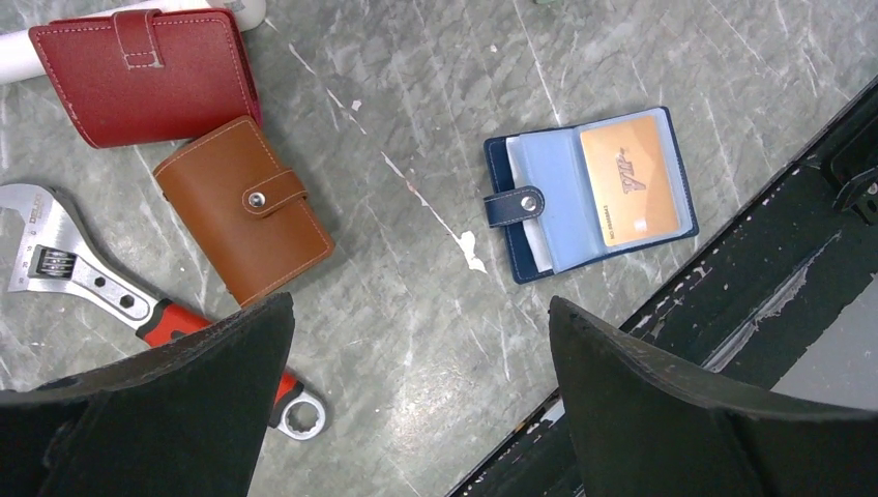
the orange-tan credit card at [626, 166] estimated length (centimeters)	8.5
line length the card holder at [147, 67] to the orange-tan credit card at [626, 166] (centimeters)	31.6
the card holder at [147, 67] distance from lens (centimeters)	25.7
